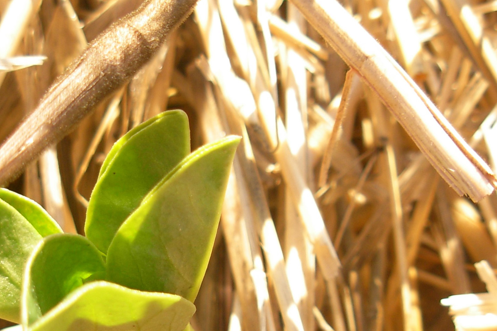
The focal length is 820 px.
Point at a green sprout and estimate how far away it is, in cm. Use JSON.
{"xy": [90, 270], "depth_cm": 10.8}
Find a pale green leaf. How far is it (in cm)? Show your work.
Position in the image: (102, 316)
Edge pixels: (22, 307), (185, 326)
Size in pixels = √((185 - 22)² + (326 - 307)²) = 164 px
True size ≈ 1.9 cm
Depth = focal length · true size / size in pixels = 820 · 1.9 / 164 = 9.5 cm
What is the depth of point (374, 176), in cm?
18.3
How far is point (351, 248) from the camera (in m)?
0.174
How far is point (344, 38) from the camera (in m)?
0.113
